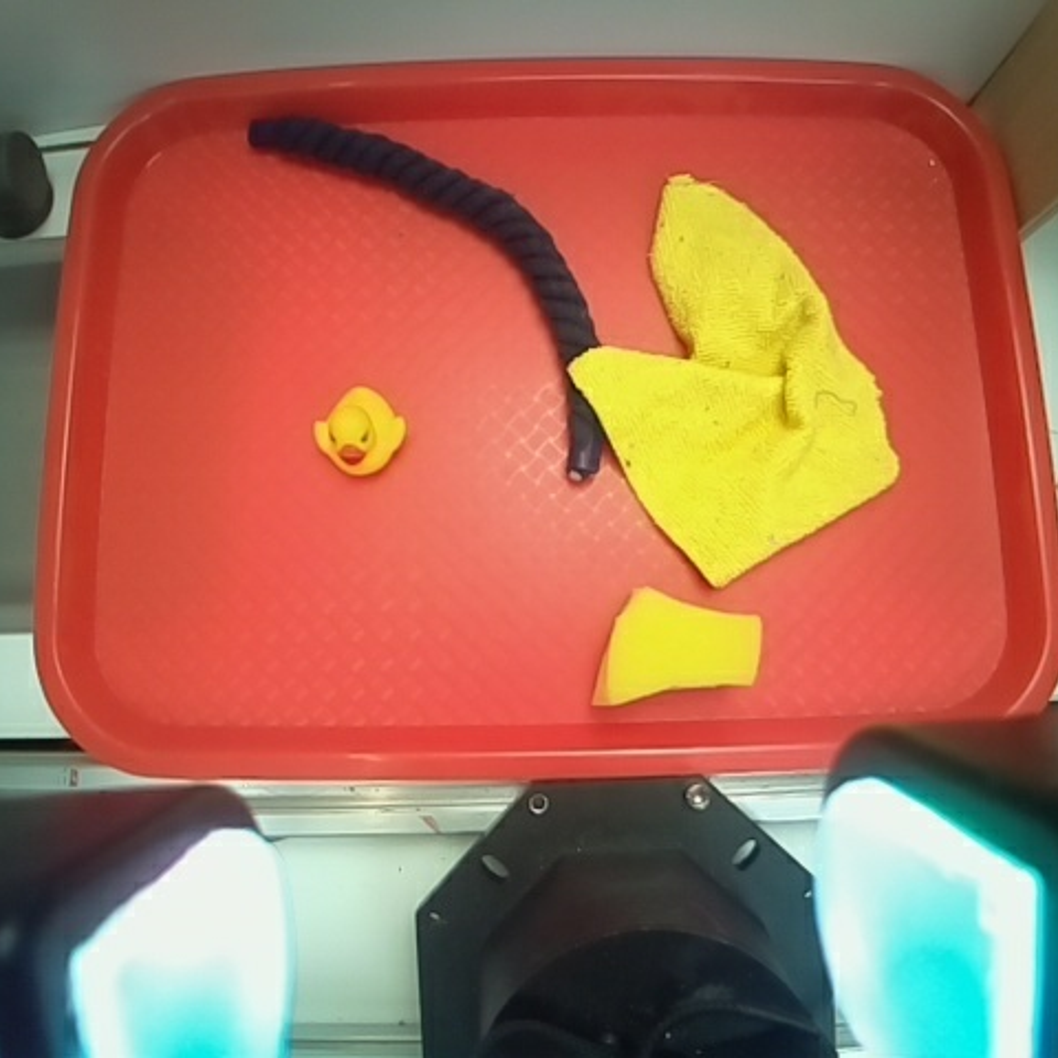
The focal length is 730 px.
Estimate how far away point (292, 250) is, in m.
0.31
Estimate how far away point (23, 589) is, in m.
0.30
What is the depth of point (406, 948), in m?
0.28
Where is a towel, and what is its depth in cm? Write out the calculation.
Pixel: (759, 386)
Opposite edges: (652, 268), (813, 531)
Apparent size = sqrt((813 - 652)^2 + (531 - 268)^2) = 308 px
Real size ≈ 13.0 cm
Distance = focal length * real size / apparent size = 730 * 13.0 / 308 = 30.8 cm
